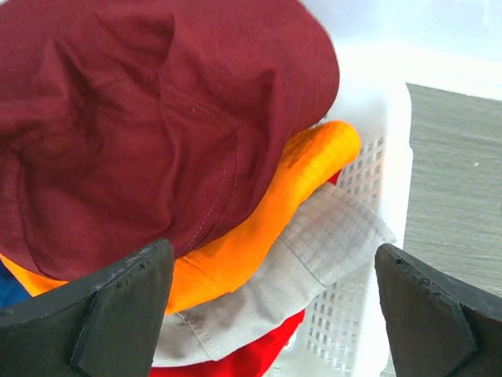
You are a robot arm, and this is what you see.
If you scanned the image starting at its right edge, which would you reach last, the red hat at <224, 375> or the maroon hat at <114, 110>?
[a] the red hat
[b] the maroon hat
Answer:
[b]
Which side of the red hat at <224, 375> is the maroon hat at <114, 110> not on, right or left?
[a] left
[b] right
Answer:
[b]
